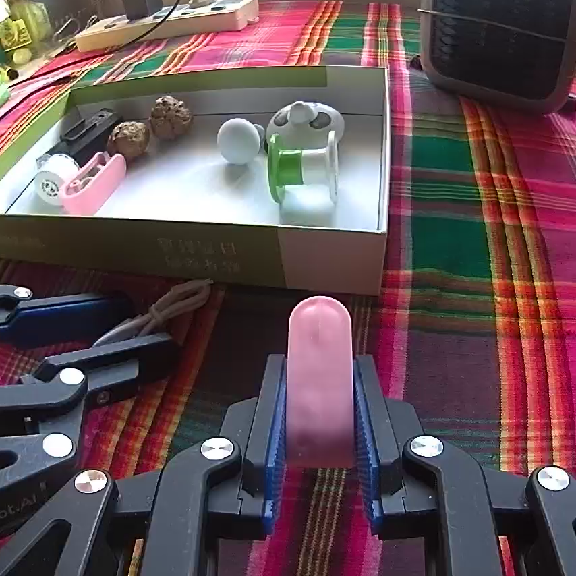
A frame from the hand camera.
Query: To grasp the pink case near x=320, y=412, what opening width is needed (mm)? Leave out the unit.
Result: 17
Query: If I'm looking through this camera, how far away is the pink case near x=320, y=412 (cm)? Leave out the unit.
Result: 10.0
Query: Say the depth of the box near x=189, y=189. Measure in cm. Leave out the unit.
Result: 21.6
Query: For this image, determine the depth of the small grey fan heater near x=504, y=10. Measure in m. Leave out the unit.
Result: 0.211
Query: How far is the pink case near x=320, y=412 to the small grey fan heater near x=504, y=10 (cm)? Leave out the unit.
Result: 25.9
